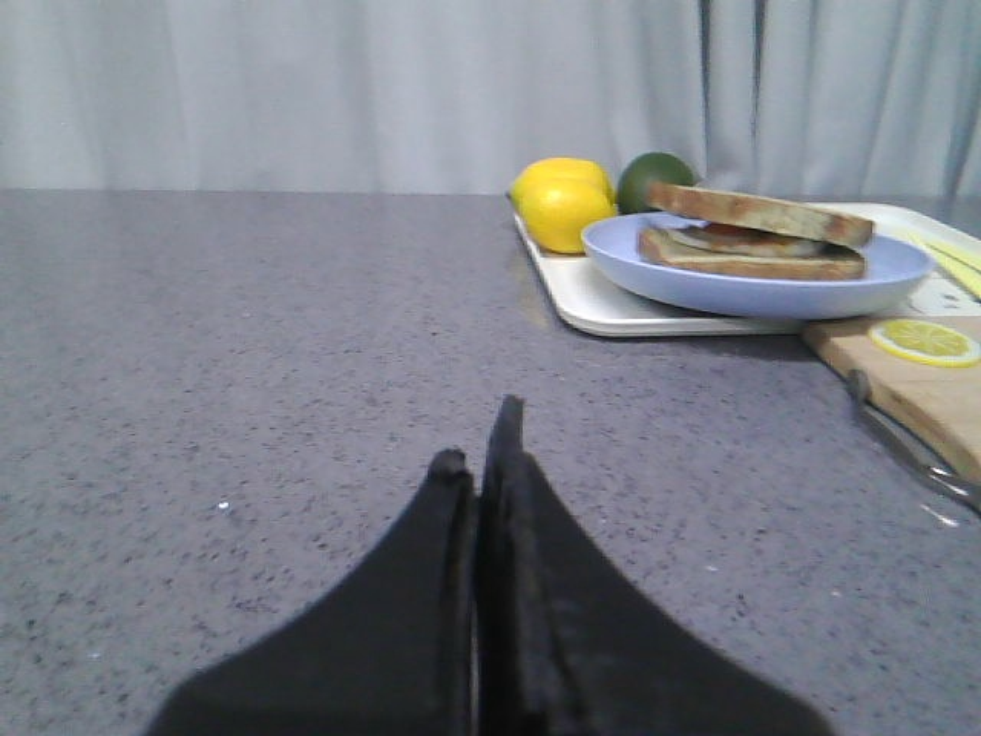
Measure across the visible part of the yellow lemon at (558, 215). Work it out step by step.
True size ~ 6.1 cm
Endpoints: (536, 242), (586, 183)
Size in pixels = sqrt((586 - 536)**2 + (242 - 183)**2) = 77 px
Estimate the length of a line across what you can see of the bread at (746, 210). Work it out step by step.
True size ~ 14.5 cm
Endpoints: (649, 192), (870, 233)
Size in pixels = sqrt((870 - 649)**2 + (233 - 192)**2) = 225 px
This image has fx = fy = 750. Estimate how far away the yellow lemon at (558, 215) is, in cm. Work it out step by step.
Distance from the camera = focal length * true size / size in pixels = 750 * 6.1 / 77 = 59.4 cm
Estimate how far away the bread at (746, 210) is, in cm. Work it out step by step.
Distance from the camera = focal length * true size / size in pixels = 750 * 14.5 / 225 = 48.3 cm
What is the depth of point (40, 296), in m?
0.507
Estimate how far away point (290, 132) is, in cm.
73.9
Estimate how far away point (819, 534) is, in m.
0.303
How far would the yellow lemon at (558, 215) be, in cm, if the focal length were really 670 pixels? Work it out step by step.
Distance from the camera = focal length * true size / size in pixels = 670 * 6.1 / 77 = 53.1 cm
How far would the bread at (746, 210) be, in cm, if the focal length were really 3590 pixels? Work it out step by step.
Distance from the camera = focal length * true size / size in pixels = 3590 * 14.5 / 225 = 231.4 cm
